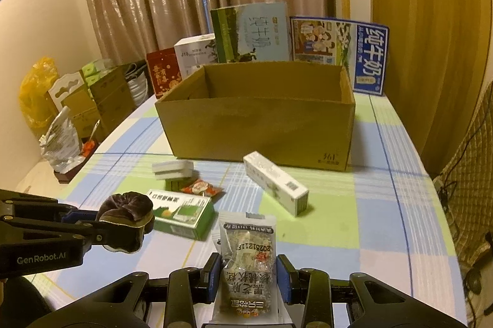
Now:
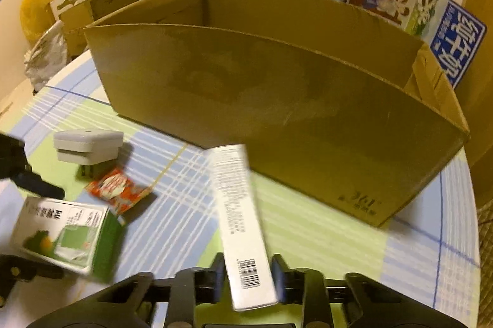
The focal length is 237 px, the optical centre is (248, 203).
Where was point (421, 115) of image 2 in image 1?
[331, 106]
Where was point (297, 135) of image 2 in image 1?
[287, 135]
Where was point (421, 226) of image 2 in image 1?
[373, 165]
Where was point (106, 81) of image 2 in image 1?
[169, 136]
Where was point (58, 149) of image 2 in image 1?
[156, 173]
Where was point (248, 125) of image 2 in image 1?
[264, 138]
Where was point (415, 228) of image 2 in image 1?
[369, 167]
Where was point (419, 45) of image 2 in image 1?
[340, 69]
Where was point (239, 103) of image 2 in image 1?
[258, 129]
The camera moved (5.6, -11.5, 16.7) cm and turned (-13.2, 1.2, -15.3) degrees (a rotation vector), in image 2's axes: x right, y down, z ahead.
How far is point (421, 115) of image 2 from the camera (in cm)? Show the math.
In image 1: (331, 106)
Lens distortion: too large to triangulate
Estimated depth ~ 9.4 cm
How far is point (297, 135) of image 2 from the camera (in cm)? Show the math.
In image 1: (287, 135)
Lens distortion: small
Without the rotation = (287, 135) rotated by (13.2, -1.2, 15.3) degrees = (311, 86)
Parallax in y = 86 - 135 = -49 px
Pixels from centre = 86 - 203 = -117 px
Depth = (focal length * move down - pixels from centre * move ahead) / parallax = (237 * (-11.5) - (-117) * 16.7) / (-49) = (-2725.5 - (-1953.9)) / (-49) = -771.6 / (-49) = 15.7 cm
